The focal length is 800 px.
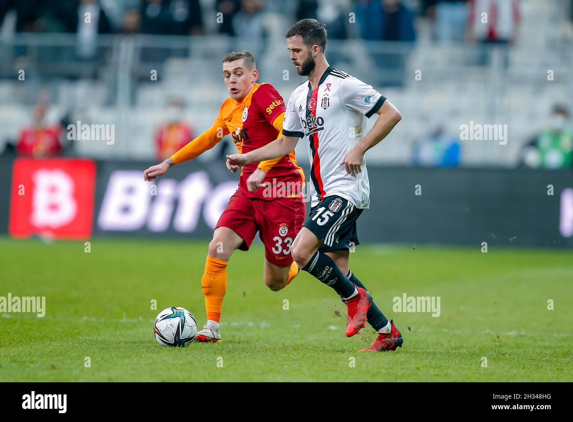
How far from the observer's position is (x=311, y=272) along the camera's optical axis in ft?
20.2

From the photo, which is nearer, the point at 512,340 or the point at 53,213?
the point at 512,340

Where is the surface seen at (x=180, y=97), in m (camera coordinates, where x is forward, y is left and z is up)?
(16.77, 2.22, 2.36)

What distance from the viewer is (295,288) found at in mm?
10953

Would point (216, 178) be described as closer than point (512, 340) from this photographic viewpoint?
No

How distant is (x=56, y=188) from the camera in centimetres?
1517

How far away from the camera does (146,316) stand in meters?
7.95

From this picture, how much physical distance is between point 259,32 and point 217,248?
11601 mm

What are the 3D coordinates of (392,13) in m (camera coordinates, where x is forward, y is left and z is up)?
(17.89, -2.35, 4.39)

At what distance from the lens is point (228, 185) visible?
15.0 metres

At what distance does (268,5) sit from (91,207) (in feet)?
24.2

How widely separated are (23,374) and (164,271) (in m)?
6.50

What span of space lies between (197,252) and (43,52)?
5.55m

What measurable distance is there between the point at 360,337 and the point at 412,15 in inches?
484

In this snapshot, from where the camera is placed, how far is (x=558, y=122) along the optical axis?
15773 mm

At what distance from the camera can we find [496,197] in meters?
15.0

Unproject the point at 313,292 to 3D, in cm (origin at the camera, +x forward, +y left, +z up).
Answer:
(1048, -35, -106)

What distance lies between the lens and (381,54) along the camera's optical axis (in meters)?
16.0

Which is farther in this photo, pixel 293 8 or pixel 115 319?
pixel 293 8

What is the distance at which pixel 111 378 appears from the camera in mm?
4973
